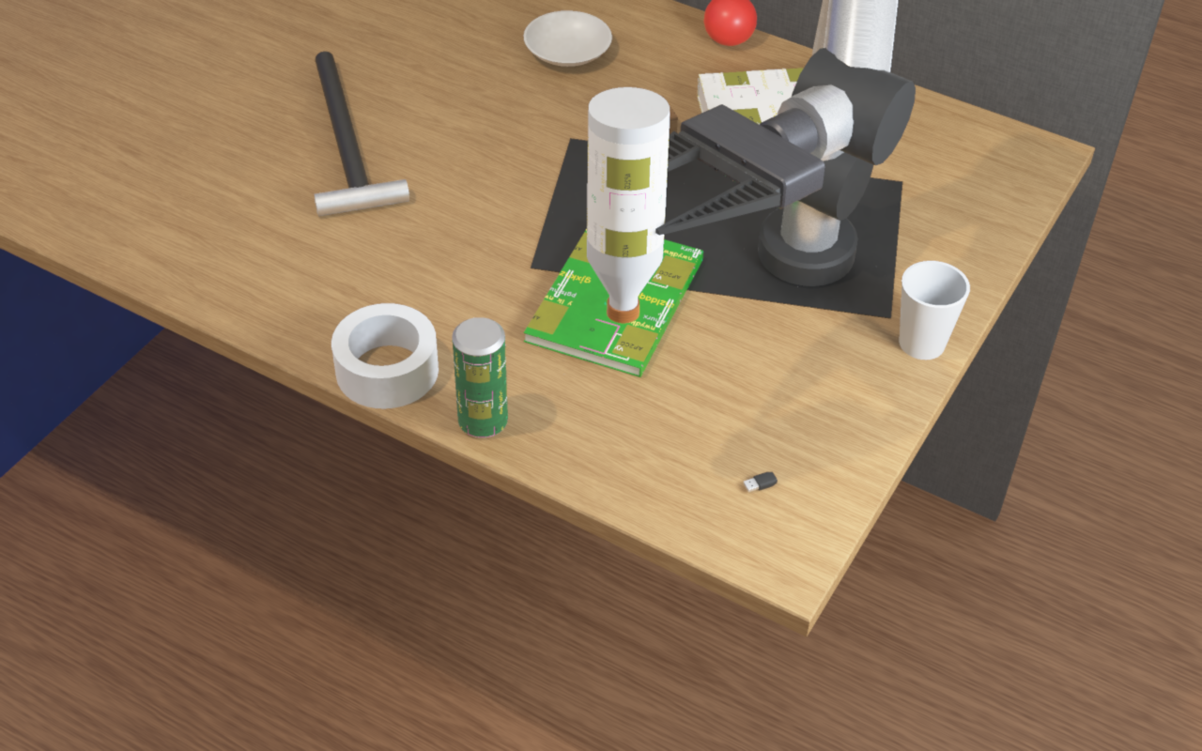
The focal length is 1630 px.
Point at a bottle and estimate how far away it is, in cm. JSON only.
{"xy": [626, 192], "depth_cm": 137.9}
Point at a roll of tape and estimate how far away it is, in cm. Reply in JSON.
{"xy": [387, 378], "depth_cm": 170.5}
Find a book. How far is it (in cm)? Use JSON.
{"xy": [586, 320], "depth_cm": 181.2}
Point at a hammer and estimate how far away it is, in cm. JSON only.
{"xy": [349, 154], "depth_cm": 198.4}
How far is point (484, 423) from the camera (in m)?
1.692
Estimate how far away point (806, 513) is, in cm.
165.3
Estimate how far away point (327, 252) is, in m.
1.902
